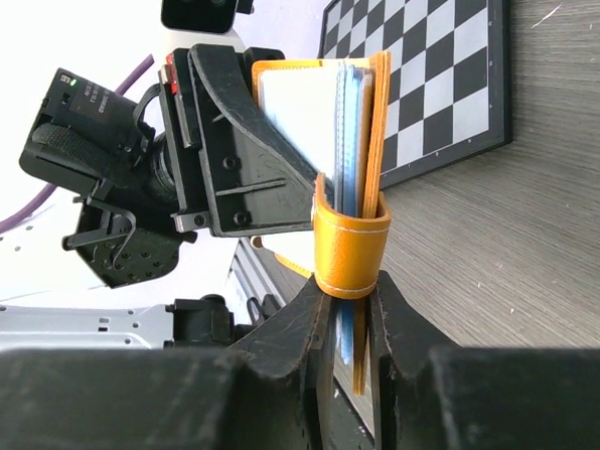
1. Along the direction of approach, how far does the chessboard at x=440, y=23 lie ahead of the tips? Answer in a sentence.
Counting only the direction the gripper points, the chessboard at x=440, y=23 is ahead of the jaw tips by 305 mm.
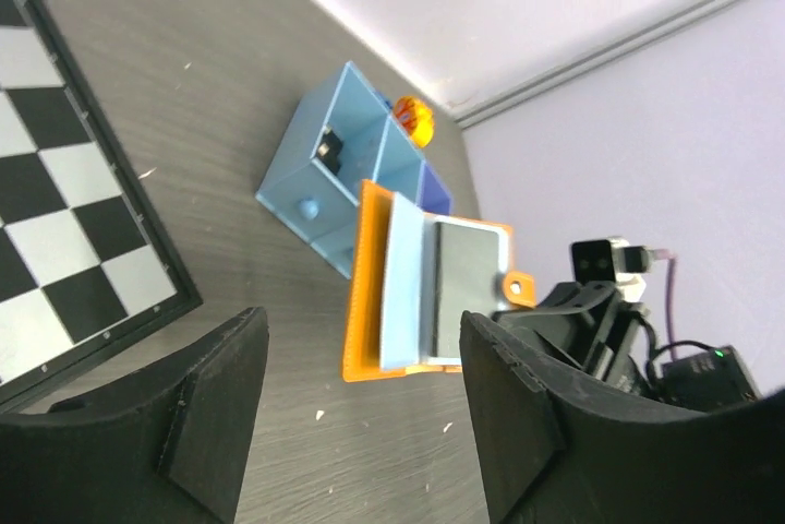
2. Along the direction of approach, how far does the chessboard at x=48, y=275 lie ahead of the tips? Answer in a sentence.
Counting only the direction the gripper points, the chessboard at x=48, y=275 is ahead of the jaw tips by 73 mm.
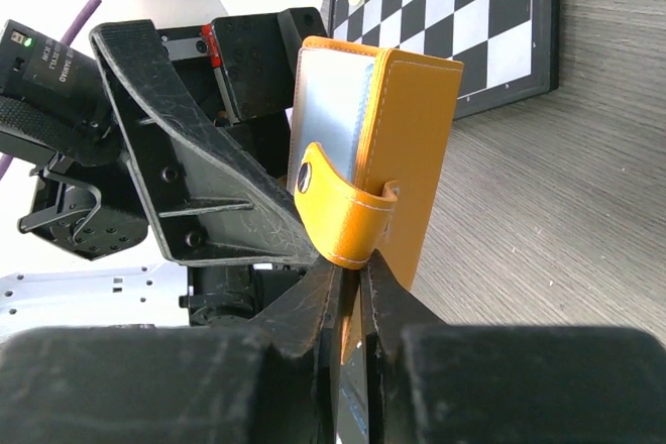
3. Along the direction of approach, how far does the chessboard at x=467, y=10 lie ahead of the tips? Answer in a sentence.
Counting only the direction the gripper points, the chessboard at x=467, y=10 is ahead of the jaw tips by 236 mm.
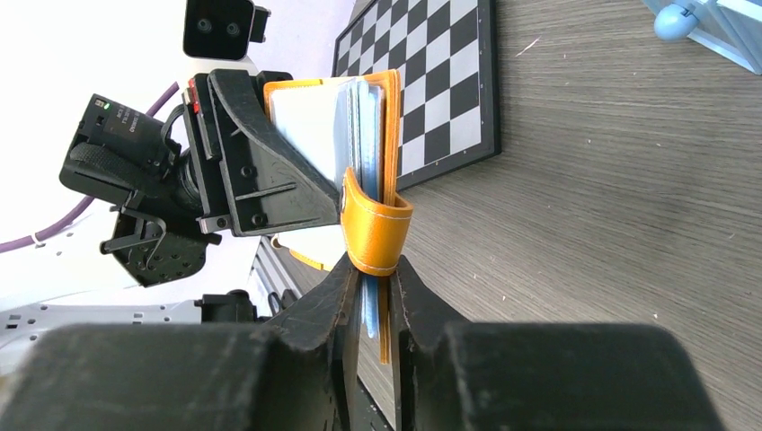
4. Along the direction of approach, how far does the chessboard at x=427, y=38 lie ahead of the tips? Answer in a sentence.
Counting only the direction the gripper points, the chessboard at x=427, y=38 is ahead of the jaw tips by 339 mm.
